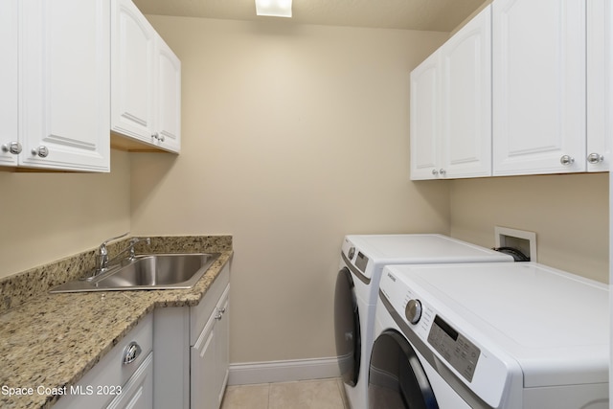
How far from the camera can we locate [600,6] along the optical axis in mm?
798

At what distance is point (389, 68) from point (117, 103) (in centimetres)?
176

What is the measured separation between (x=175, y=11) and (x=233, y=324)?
7.07ft

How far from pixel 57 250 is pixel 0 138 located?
77 cm

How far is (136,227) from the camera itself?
6.27 feet

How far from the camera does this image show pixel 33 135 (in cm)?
81

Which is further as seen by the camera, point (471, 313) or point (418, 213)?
point (418, 213)

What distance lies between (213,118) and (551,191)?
6.44 feet

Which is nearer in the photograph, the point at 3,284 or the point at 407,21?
the point at 3,284

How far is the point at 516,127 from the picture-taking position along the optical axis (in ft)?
3.58

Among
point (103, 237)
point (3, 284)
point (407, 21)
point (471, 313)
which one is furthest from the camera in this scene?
point (407, 21)

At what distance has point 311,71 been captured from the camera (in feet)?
6.57

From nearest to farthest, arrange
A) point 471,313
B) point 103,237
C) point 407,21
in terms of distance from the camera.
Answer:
1. point 471,313
2. point 103,237
3. point 407,21

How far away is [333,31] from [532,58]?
138 centimetres

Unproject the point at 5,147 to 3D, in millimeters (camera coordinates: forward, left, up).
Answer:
(738, 794, 151)

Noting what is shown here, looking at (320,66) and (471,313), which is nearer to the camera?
(471,313)

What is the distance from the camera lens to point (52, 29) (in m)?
0.87

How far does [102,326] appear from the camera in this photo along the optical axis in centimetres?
89

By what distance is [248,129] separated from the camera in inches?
77.5

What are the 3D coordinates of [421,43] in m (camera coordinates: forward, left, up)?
(2.09, -0.86, 1.20)

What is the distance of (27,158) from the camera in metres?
0.79

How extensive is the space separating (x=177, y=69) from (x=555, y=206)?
222cm

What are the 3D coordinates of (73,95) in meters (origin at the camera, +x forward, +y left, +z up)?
(0.95, 0.79, 0.37)
